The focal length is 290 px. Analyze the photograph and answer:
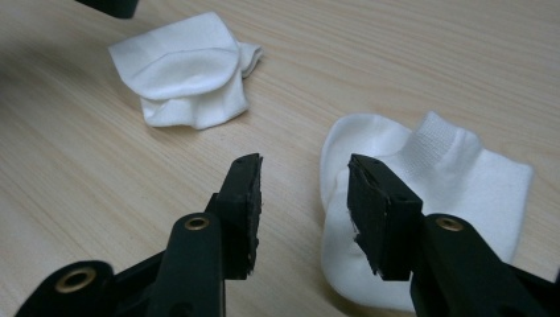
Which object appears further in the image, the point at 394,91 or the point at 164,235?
the point at 394,91

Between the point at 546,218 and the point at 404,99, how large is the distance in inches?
3.85

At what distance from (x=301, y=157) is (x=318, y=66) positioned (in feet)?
0.27

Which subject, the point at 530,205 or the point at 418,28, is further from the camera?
the point at 418,28

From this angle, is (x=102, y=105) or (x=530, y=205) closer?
(x=530, y=205)

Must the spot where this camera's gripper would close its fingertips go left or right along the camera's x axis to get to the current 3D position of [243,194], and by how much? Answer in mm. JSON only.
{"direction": "left", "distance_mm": 18}

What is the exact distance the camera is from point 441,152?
127 millimetres

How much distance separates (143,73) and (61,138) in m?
0.06

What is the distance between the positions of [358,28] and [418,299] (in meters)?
0.22

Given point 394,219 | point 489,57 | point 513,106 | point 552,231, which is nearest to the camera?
point 394,219

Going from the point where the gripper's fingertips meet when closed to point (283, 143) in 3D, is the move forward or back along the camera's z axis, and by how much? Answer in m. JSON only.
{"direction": "forward", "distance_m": 0.059}

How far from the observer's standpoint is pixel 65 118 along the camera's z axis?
0.18 m

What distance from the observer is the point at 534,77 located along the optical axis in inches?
7.94

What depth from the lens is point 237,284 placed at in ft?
0.42

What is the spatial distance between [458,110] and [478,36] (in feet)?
0.30

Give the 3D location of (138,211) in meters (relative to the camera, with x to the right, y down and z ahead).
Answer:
(-0.073, 0.028, 0.148)

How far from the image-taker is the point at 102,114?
18.5cm

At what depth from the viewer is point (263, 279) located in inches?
5.10

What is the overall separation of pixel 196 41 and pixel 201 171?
0.10 meters

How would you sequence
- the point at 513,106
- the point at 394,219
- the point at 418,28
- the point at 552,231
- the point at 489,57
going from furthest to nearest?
the point at 418,28 → the point at 489,57 → the point at 513,106 → the point at 552,231 → the point at 394,219

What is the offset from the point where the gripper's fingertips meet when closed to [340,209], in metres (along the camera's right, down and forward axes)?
(0.017, 0.015, 0.011)

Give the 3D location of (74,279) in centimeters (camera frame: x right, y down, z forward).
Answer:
(-4.0, 2.4, 5.6)

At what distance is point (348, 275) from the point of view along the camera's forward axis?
0.12 meters

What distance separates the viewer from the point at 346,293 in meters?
0.12

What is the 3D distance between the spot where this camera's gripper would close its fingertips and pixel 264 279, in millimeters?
54

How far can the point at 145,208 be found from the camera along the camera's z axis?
14.9 cm

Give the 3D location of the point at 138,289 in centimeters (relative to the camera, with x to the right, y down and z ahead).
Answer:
(-3.1, 2.9, 6.2)
